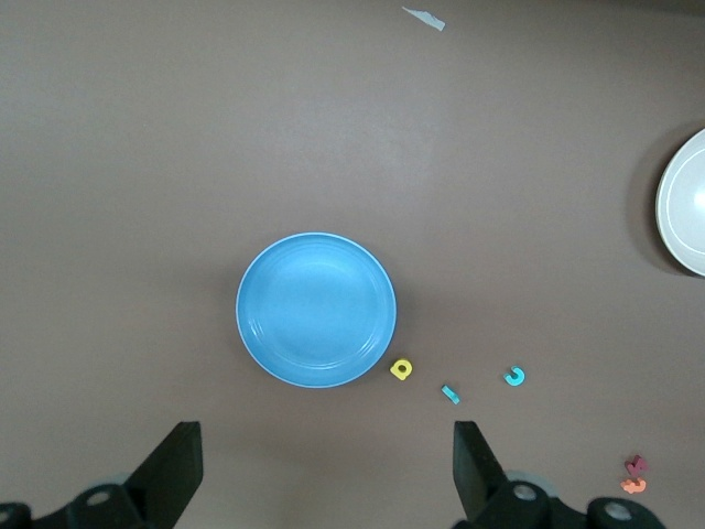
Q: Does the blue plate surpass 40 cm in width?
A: no
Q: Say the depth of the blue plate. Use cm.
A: 54.7 cm
